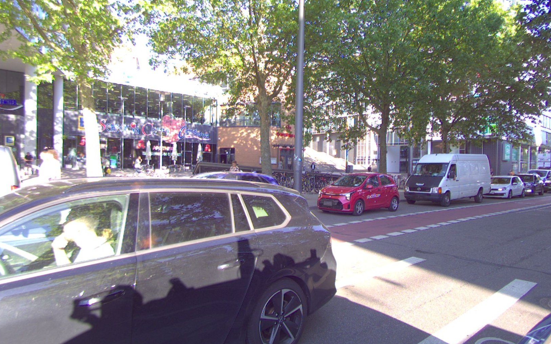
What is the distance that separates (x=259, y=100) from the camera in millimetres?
18694

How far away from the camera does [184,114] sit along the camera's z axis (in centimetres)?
5054

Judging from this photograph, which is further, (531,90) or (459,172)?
(531,90)

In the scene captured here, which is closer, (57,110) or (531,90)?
(531,90)

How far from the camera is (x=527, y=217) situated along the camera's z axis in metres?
11.4

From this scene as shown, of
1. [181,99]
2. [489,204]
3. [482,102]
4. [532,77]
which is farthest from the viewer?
[181,99]

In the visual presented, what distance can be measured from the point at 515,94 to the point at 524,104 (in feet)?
12.0

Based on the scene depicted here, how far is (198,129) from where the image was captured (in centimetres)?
4463

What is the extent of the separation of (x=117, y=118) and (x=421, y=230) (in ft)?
123

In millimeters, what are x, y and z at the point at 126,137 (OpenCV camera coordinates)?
(-17439, -3873, 38781)

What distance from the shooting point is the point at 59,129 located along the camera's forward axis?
110 feet

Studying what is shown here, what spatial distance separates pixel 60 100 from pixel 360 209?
34.2m

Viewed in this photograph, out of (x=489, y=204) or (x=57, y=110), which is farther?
(x=57, y=110)

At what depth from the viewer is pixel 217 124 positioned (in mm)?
46370

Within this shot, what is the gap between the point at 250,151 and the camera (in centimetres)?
4499

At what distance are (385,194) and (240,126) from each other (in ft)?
113

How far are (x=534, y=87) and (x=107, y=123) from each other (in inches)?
1611

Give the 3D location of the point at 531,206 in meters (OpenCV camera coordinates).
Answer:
(11.66, 1.50, 15.59)

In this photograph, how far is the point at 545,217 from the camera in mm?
11438

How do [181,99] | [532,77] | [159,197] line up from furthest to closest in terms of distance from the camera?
[181,99], [532,77], [159,197]

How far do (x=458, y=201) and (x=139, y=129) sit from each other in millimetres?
34635

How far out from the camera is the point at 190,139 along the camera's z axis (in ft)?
144

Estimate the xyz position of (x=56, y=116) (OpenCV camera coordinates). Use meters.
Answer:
(-22.25, -5.46, 33.39)
